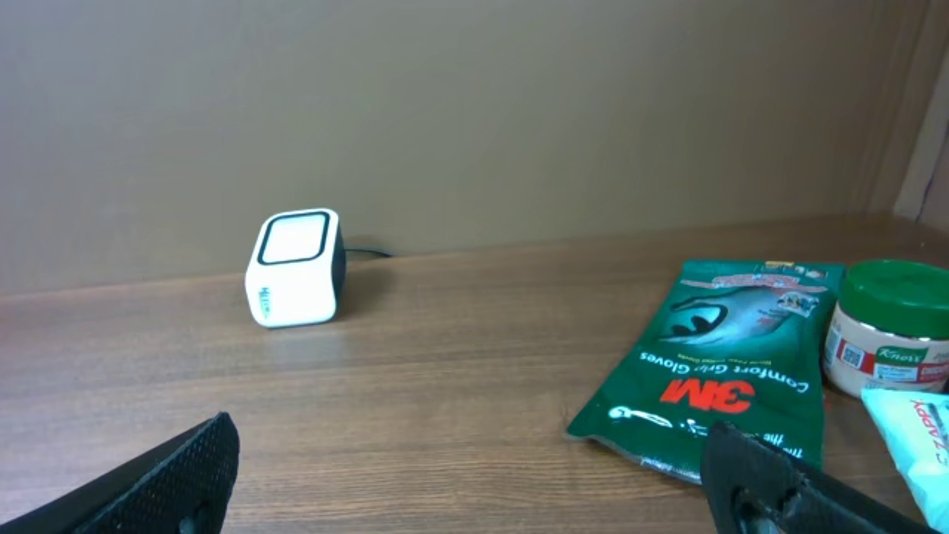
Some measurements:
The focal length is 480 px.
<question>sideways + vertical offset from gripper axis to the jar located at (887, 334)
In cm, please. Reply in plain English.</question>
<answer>In the end effector's frame, pointing the fingers straight at the jar located at (887, 334) calls for a shift of 26.6 centimeters right and 9.6 centimeters down.</answer>
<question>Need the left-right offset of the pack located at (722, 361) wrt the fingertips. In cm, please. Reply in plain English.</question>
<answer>I need to move sideways to line up with the pack located at (722, 361), and the move is 18.6 centimeters right.</answer>
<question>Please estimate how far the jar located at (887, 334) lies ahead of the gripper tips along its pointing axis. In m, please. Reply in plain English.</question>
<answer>Counting only the direction the gripper points, the jar located at (887, 334) is ahead of the jaw tips by 0.189 meters.</answer>
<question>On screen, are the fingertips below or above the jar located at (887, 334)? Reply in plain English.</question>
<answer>The fingertips appear below the jar located at (887, 334) in the picture.</answer>
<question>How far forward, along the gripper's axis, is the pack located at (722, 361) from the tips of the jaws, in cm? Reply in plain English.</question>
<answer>The forward offset of the pack located at (722, 361) from the gripper's fingertips along the tool axis is 22.3 centimeters.</answer>
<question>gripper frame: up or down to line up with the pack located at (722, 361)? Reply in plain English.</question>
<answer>To aim directly at the pack located at (722, 361), the end effector must shift, in its own frame, down.</answer>
